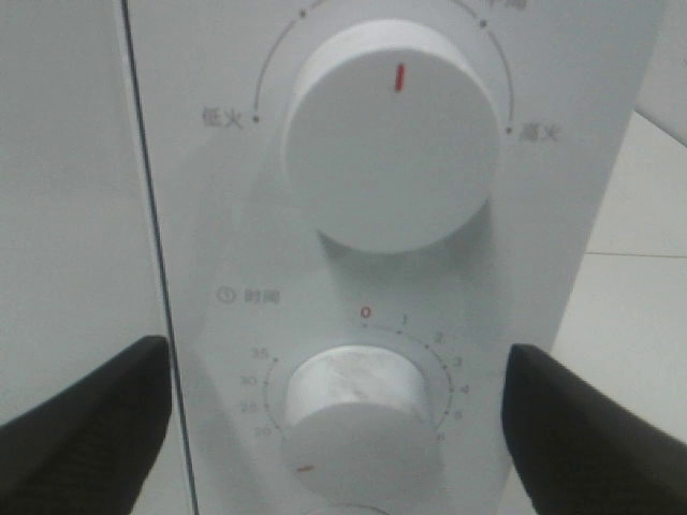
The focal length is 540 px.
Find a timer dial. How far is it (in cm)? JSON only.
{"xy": [360, 412], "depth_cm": 12.0}
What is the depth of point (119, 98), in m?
0.101
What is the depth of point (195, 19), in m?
0.094
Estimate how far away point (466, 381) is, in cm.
13.8
